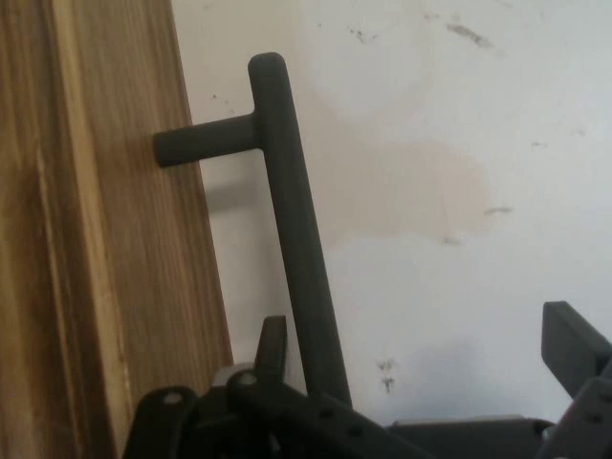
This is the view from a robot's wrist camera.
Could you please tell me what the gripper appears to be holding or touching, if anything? The gripper seems to be at the lower end of a dark bar handle, though it's not clear whether it is gripping it.
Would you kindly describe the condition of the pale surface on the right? Marked with scuffs and stains
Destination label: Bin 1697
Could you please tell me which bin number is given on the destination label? Bin 1697
Is the handle at (x=292, y=230) further back in the scene than the spot at pixel (x=261, y=304)? (yes/no) no
distance camera the spot at pixel (x=44, y=183)
A rough figure will do. about 15 cm
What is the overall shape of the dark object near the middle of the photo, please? A long, straight rounded bar with a side post
